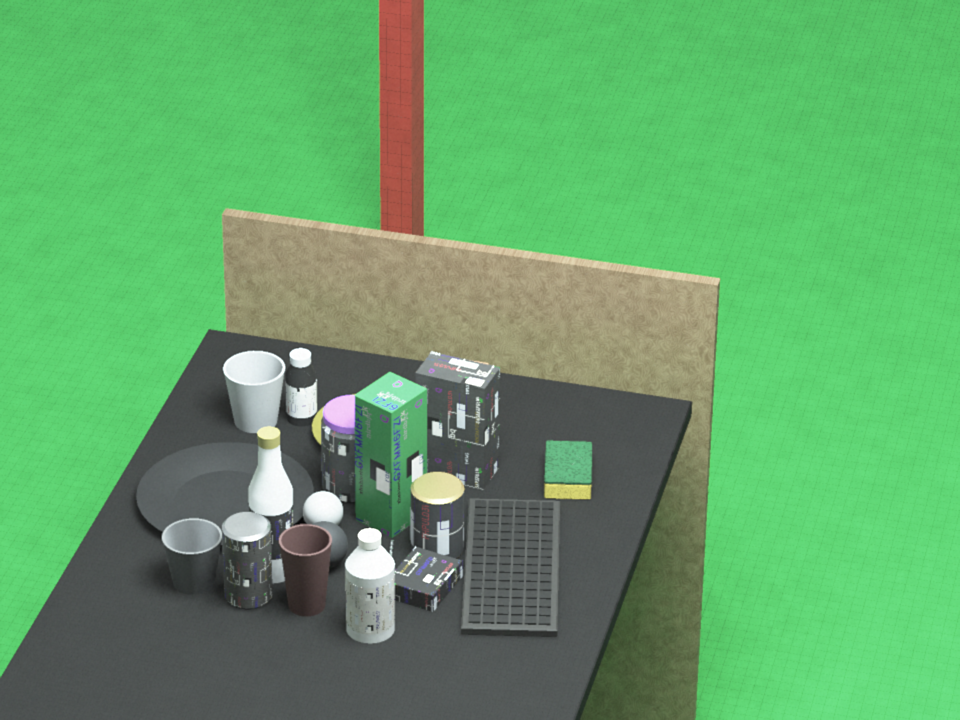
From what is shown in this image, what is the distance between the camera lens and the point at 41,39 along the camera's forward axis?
309.37 inches

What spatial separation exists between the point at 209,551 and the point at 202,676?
0.631 ft

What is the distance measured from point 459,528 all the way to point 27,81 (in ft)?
10.394

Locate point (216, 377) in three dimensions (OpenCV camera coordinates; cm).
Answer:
(-39.6, 2.6, 520.6)

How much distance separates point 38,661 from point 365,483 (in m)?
0.536

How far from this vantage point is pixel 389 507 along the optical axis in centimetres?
484.2

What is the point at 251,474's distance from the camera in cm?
498.8

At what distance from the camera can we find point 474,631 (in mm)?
4680

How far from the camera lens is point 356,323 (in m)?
5.383

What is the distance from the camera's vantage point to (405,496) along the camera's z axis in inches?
191.22

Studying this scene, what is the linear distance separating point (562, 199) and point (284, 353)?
6.894ft

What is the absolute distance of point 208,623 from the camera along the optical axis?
15.425 ft

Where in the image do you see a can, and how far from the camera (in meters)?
(438, 514), 4.768 meters

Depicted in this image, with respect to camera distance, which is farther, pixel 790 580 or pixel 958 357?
pixel 958 357

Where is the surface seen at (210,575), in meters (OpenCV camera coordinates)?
(-0.369, 0.295, 4.745)

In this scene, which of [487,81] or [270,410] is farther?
[487,81]

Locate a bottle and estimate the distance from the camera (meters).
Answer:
(301, 389), 5.063 meters

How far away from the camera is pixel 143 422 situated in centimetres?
657.5

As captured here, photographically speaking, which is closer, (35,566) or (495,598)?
(495,598)
